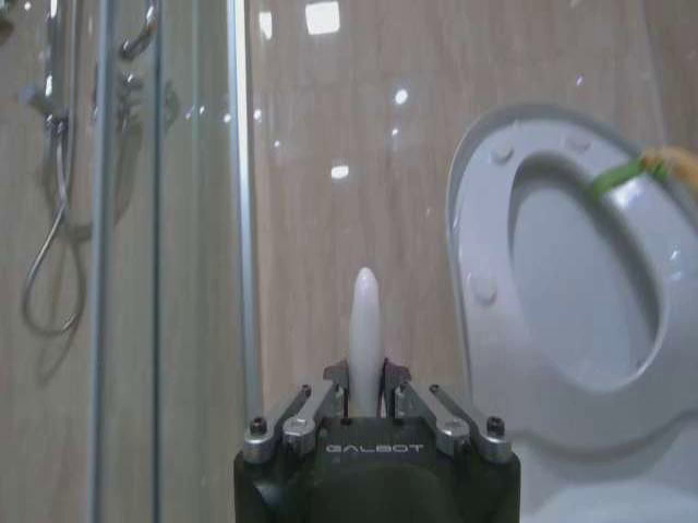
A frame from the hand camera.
### the depth at the point at (454, 195)?
A: 0.602 m B: 0.380 m C: 0.239 m
A

### What distance is the handle @ (365, 317) from the camera at?
A: 0.075 m B: 0.148 m C: 0.208 m D: 0.105 m
C

### Length of the straight line joining the handle @ (365, 317) and the point at (430, 41)?
A: 0.586 m B: 0.907 m
B

